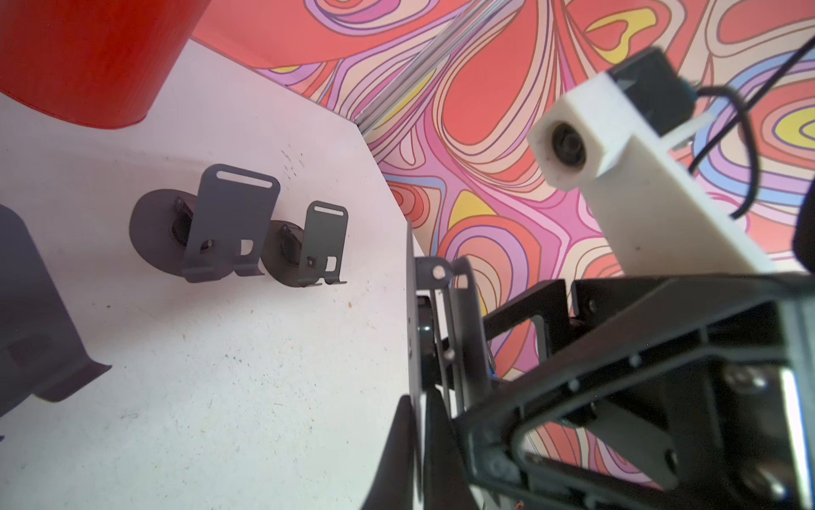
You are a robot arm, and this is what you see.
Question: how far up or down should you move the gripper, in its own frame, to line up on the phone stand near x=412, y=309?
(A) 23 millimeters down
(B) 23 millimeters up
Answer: B

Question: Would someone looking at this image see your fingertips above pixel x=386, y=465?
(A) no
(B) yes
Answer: B

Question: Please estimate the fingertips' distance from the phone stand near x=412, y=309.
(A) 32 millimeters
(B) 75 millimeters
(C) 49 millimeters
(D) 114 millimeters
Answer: A

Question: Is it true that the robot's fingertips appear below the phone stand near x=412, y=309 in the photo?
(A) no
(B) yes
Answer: B

